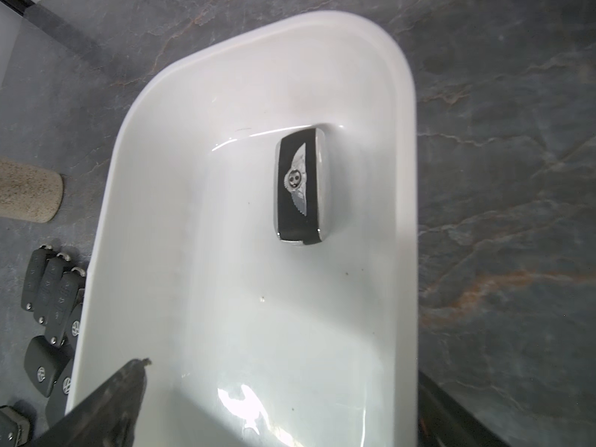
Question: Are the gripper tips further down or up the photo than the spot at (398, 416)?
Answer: The gripper tips are further up in the photo.

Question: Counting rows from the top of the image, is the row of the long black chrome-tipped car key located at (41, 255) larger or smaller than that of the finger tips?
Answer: The row number is smaller for the long black chrome-tipped car key located at (41, 255).

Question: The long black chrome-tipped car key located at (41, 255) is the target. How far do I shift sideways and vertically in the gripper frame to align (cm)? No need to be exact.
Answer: Move the gripper 25 cm to the left and 7 cm down.

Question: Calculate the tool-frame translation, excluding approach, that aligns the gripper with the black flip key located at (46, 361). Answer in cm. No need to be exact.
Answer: The in-plane displacement from the gripper axis to the black flip key located at (46, 361) amounts to 21 cm to the left and 13 cm down.

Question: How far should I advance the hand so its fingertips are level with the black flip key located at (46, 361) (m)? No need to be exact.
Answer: About 0.09 m.

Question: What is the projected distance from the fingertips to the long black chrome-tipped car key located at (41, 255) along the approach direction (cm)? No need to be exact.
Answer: Looks like 17 cm.

